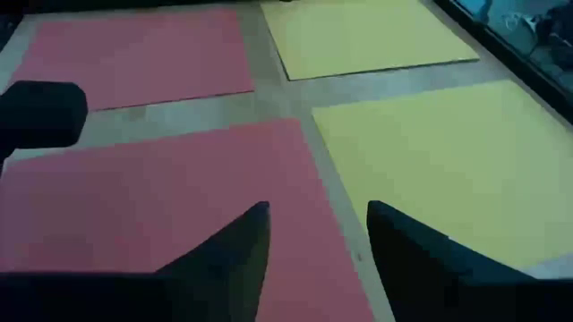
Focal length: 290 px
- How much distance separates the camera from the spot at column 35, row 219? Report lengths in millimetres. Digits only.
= 262
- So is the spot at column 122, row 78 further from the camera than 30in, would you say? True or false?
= False.
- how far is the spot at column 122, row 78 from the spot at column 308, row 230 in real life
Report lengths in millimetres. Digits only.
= 315
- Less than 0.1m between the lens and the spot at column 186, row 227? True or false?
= False.
